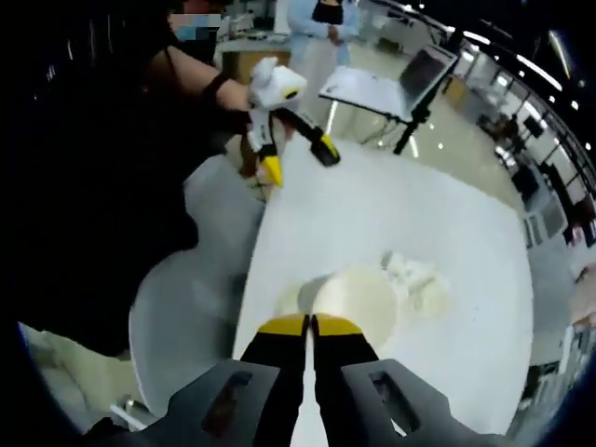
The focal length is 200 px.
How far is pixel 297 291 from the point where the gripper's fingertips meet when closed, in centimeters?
14.4

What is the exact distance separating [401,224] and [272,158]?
344 mm

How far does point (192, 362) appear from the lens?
236mm

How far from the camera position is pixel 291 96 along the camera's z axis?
244 millimetres

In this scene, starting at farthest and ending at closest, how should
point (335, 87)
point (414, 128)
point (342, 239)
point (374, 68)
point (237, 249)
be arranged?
point (374, 68) → point (414, 128) → point (335, 87) → point (342, 239) → point (237, 249)

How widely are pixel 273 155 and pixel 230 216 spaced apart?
5.41 inches

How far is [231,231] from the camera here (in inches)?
13.30

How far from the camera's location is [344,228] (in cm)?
42.0

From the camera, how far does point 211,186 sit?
0.282 m

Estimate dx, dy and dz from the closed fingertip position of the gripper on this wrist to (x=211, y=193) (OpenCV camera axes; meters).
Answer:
(-0.163, -0.108, 0.155)

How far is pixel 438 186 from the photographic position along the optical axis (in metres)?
0.535

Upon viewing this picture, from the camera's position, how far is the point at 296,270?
367mm

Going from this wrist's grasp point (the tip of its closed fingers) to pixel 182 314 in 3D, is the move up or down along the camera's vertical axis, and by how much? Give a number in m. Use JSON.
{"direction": "down", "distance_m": 0.079}

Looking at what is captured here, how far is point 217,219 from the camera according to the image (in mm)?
303

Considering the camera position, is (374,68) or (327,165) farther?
(374,68)

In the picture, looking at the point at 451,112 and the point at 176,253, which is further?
the point at 451,112

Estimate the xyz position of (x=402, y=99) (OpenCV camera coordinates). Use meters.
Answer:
(0.288, -0.387, 0.458)

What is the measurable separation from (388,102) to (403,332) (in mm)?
590

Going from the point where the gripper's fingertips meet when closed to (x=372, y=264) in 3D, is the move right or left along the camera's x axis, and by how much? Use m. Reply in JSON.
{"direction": "right", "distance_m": 0.124}

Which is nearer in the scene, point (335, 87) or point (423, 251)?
point (423, 251)

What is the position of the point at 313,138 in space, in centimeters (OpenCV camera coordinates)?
(1.0, -16.0, 33.3)

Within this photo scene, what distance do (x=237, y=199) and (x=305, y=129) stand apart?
17.8 cm

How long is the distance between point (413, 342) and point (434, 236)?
27.5 cm

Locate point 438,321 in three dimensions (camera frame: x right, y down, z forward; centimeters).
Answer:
(30.0, 22.0, 34.3)

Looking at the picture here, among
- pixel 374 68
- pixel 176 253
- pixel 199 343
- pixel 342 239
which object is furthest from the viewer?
pixel 374 68

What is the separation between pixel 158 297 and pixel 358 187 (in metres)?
0.474

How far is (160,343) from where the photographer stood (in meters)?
0.188
